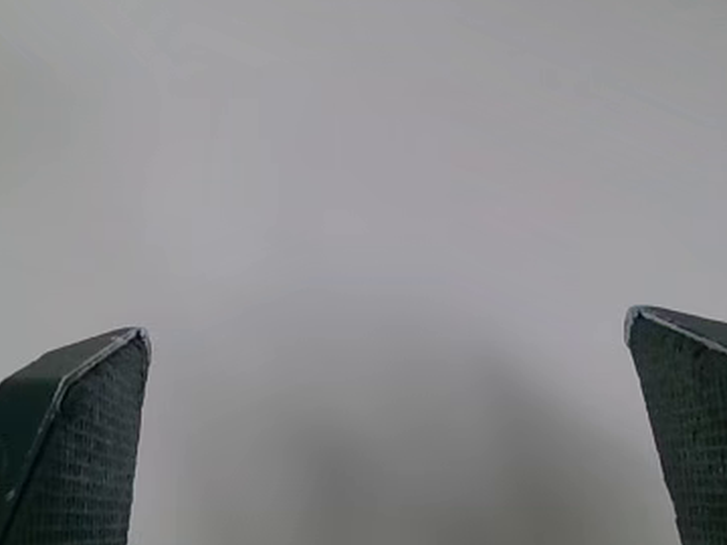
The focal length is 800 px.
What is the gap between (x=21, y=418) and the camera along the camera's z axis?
0.224ft

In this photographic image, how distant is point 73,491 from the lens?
0.071 meters

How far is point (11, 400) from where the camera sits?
0.233 feet

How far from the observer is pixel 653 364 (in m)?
0.099

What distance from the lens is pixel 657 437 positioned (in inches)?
3.87

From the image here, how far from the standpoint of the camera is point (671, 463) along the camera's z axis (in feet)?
0.309

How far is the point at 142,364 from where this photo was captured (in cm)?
10.0

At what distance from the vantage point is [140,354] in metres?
0.099
